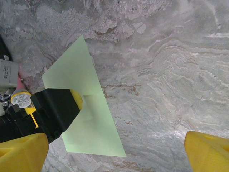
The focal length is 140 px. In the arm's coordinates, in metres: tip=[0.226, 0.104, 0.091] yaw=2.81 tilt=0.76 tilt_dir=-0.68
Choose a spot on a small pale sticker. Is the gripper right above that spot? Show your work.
Small pale sticker: at (7, 74)
Spot straight below the gripper: (164, 107)
Error right in the image ≈ -0.185 m
Error up in the image ≈ 0.033 m
Image right, in the arm's axes = (cos(yaw), sin(yaw)) = (cos(2.81), sin(2.81)) = (-0.946, 0.326)
Image up, in the arm's axes = (-sin(yaw), cos(yaw)) = (-0.326, -0.946)
Move = error right * image right + error up * image up = -0.185 * (-0.946, 0.326) + 0.033 * (-0.326, -0.946) = (0.164, -0.092) m
Goal = tip + move = (0.226, 0.104) + (0.164, -0.092) = (0.390, 0.012) m
Distance to move = sqrt(0.164^2 + (-0.092)^2) = 0.188 m
Lined up (within 0.02 m)? 0.188 >= 0.02, so no
